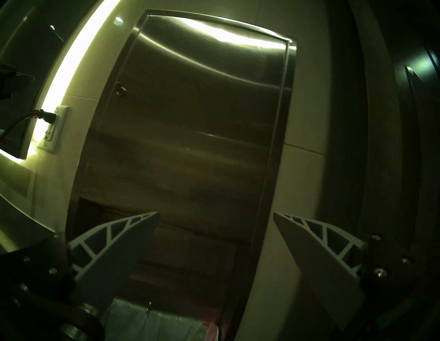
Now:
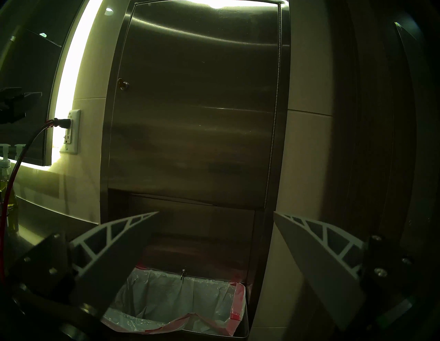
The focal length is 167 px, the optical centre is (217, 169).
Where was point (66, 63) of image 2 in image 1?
[66, 57]
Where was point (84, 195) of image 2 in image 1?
[53, 200]
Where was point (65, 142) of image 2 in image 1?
[45, 138]
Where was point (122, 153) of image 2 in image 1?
[103, 162]
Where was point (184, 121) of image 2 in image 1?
[177, 139]
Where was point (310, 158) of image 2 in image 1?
[300, 194]
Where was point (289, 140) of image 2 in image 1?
[281, 174]
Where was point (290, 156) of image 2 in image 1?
[280, 190]
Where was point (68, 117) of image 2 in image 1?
[54, 112]
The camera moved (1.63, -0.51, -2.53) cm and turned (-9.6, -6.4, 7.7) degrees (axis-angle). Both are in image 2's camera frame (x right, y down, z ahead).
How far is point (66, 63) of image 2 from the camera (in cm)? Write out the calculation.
Same point in image 1: (66, 57)
Lens distortion: too large to triangulate
Estimated depth ≈ 35.5 cm
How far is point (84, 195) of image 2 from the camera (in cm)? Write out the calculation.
Same point in image 1: (53, 200)
Lens distortion: too large to triangulate
Estimated depth ≈ 41.0 cm
